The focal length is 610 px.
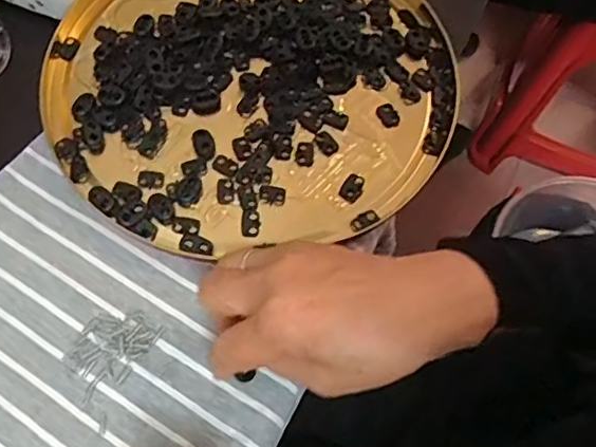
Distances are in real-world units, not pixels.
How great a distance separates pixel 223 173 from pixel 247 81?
78mm

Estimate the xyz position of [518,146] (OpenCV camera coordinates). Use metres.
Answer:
(0.427, -0.152, 1.244)

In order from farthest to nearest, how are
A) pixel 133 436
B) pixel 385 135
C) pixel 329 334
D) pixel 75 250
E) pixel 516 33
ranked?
pixel 516 33, pixel 385 135, pixel 75 250, pixel 133 436, pixel 329 334

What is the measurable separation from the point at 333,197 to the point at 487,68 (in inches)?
48.63

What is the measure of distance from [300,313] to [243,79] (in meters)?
0.222

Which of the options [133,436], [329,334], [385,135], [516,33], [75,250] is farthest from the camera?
[516,33]

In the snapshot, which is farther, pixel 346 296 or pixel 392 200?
pixel 392 200

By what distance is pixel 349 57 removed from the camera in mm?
458

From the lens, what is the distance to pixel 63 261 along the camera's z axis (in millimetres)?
380

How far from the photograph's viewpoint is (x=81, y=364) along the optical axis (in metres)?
0.351

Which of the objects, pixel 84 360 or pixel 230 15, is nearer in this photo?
pixel 84 360

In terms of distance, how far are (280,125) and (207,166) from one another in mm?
61

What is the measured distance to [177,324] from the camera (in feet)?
1.206

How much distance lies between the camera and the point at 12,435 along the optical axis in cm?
32.9

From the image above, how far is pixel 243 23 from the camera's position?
462 mm

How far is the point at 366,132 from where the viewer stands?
17.18 inches

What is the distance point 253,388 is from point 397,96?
23.5 centimetres

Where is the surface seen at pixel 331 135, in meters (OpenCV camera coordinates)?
(0.023, -0.062, 0.432)

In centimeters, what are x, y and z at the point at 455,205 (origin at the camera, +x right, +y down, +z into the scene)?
(34.9, -4.1, 140.8)

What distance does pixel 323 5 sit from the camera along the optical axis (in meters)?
0.483

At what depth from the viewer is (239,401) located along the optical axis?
351 millimetres

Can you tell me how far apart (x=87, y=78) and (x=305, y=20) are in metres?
0.173

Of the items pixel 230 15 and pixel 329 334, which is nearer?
pixel 329 334
